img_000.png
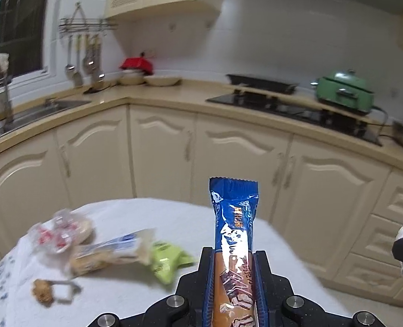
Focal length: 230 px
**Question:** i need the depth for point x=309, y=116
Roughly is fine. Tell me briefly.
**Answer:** 894 mm, roughly.

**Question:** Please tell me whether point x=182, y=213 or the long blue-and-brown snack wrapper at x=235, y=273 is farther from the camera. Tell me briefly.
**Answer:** Point x=182, y=213.

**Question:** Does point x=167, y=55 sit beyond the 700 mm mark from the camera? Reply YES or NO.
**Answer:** YES

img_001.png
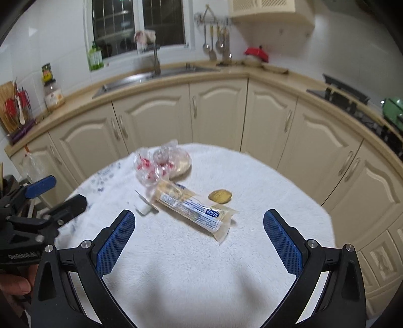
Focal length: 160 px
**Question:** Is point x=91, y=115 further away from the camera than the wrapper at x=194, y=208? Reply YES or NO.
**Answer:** YES

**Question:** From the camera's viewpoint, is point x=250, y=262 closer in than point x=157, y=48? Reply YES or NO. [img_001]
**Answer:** YES

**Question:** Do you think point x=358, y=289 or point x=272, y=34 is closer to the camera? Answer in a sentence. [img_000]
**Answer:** Point x=358, y=289 sits closer.

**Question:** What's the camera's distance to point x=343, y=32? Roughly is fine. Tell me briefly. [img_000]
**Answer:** About 981 mm from the camera.

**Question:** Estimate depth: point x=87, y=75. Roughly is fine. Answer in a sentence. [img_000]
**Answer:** That's 1366 mm.

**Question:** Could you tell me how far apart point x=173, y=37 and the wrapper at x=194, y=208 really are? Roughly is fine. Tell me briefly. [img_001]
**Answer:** approx 1380 mm

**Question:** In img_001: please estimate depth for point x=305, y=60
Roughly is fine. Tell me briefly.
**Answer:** Approximately 761 mm.

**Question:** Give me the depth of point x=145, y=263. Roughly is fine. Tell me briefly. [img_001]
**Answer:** Depth: 173 mm.

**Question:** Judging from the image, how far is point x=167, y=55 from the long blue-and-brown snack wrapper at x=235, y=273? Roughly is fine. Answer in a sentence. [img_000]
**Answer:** The distance is about 1636 mm.

